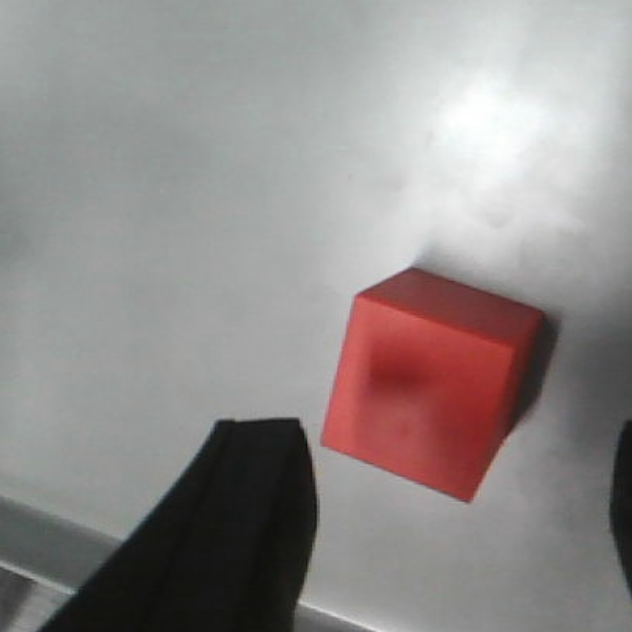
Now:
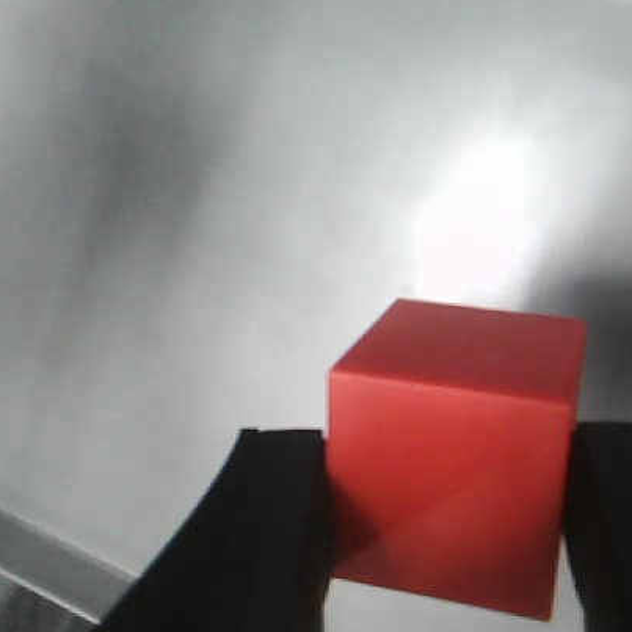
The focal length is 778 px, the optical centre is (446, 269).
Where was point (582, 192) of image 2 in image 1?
out of view
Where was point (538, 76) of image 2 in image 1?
out of view
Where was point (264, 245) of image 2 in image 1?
[119, 109]
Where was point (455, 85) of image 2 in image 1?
out of view
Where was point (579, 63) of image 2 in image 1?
out of view
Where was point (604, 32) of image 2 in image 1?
out of view
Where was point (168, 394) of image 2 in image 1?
[55, 303]
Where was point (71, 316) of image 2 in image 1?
out of view
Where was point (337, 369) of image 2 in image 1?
moved
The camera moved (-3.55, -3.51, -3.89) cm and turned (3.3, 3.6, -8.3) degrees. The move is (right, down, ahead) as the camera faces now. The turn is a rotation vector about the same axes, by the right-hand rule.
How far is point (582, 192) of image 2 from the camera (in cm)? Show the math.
Same point in image 1: out of view, so can't triangulate
Depth by eye ~ 21.3 cm
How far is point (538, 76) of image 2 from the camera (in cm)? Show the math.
Same point in image 1: out of view, so can't triangulate
Depth by eye ~ 21.2 cm
